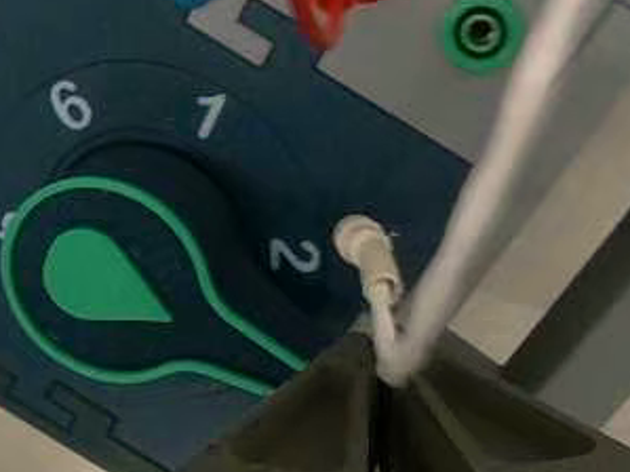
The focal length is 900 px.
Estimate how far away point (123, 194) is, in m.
0.16
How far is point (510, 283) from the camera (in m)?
0.26
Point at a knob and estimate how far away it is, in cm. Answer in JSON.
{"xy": [102, 287], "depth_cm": 16.3}
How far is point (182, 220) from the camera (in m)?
0.16
